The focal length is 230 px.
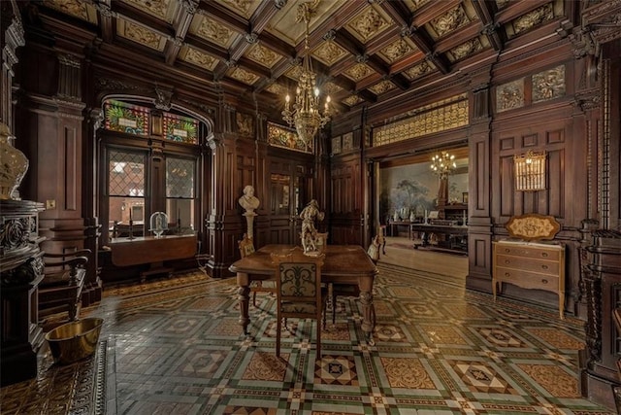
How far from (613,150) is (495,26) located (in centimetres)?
267

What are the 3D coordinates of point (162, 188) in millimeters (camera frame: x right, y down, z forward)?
(-3611, -474, 5711)

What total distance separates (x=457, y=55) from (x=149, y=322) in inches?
257

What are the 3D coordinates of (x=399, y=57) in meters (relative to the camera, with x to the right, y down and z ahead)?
(1.66, -2.80, 4.39)

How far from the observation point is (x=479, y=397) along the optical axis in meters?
1.84

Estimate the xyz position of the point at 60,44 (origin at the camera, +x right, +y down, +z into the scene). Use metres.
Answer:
(-3.67, -2.40, 3.44)

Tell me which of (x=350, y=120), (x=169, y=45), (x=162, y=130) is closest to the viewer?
(x=169, y=45)

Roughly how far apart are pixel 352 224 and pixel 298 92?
4.23 metres

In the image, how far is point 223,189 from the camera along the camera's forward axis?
5250 mm

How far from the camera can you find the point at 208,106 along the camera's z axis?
5160 millimetres

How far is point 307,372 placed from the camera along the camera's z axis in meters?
2.12

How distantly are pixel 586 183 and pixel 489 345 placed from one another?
8.93 feet

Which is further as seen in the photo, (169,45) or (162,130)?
(162,130)

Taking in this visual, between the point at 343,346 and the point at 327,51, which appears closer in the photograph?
the point at 343,346

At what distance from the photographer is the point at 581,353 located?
2.03 meters

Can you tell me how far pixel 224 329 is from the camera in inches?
114

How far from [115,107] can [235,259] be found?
14.0ft

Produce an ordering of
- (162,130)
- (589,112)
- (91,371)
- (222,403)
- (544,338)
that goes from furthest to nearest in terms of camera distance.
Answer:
(162,130), (589,112), (544,338), (91,371), (222,403)

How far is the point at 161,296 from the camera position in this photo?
13.0 ft

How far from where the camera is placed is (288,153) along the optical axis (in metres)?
6.58

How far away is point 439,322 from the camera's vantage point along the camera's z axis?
3055 mm

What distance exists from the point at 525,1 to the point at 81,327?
6528 millimetres
